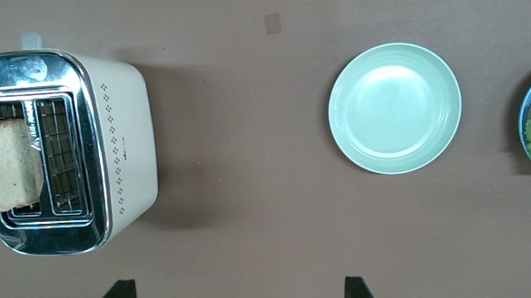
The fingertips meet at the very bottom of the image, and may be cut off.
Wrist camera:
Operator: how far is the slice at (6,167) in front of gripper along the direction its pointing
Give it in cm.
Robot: It's 23.5 centimetres.
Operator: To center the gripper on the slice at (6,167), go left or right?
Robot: Left, I think.
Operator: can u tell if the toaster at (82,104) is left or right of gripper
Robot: Hmm, left.
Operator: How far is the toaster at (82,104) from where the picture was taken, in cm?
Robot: Close to 39.6 centimetres.
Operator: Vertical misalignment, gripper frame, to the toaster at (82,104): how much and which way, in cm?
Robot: 9.7 centimetres up.
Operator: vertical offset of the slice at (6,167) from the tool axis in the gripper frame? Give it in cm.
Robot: Move 2.6 centimetres up.
